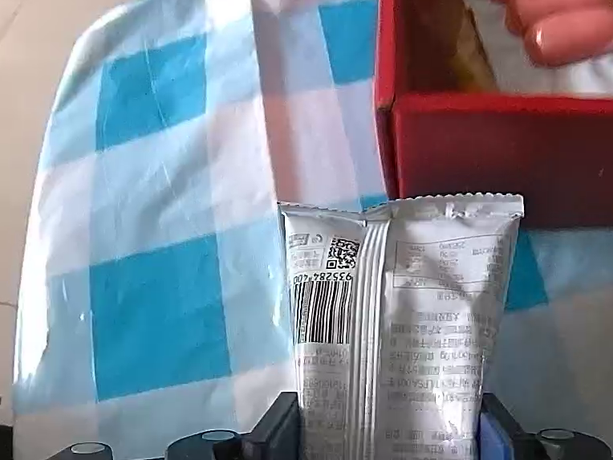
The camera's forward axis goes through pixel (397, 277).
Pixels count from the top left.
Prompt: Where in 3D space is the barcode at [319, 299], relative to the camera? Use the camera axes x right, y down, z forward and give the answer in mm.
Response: (-18, 7, 150)

